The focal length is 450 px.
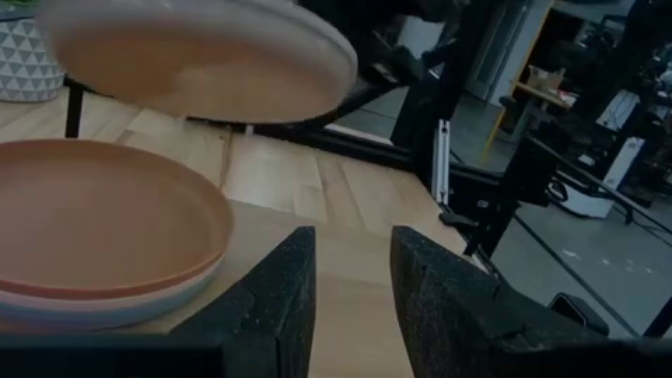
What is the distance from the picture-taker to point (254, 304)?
68mm

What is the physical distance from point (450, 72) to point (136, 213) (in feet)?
1.970

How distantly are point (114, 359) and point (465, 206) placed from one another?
0.770 m

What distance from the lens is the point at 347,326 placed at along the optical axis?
1.085 ft

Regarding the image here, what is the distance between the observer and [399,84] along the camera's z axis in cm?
39.4

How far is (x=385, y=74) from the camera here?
0.369 m

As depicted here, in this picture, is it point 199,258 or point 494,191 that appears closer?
point 199,258

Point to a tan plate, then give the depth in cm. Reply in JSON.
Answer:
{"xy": [65, 216], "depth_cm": 32.8}

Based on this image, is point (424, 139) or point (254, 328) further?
point (424, 139)

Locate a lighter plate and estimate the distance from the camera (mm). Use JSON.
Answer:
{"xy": [79, 308], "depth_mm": 234}

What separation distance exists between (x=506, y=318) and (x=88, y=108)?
0.710 m

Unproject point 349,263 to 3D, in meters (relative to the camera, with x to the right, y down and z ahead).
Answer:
(0.011, 0.066, 0.406)

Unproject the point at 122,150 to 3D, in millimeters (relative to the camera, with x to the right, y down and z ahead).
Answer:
(-183, -33, 380)

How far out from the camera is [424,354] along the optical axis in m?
0.084

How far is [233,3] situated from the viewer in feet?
0.641

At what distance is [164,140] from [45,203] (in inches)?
12.20

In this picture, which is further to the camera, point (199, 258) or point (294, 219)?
point (294, 219)

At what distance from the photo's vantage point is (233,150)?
2.222 ft

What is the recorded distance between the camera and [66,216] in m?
0.328
